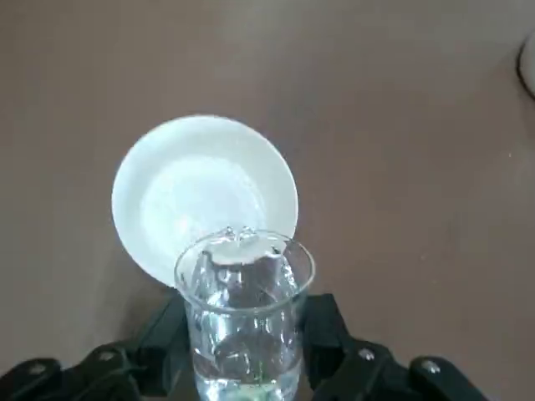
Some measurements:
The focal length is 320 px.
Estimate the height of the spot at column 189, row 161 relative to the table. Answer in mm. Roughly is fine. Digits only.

18

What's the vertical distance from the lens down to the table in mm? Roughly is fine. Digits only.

248

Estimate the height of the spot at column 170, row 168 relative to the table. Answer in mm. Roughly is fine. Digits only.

18

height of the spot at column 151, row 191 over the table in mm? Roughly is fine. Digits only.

19

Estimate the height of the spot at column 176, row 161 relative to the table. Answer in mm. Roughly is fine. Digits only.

20

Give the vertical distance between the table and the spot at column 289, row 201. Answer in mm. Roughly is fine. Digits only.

43

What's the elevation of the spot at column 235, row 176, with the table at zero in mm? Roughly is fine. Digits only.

20

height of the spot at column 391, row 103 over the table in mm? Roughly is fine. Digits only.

0

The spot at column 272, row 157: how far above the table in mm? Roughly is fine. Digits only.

43

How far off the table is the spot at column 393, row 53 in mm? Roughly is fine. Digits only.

0

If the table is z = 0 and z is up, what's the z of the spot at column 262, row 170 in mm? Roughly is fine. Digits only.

34

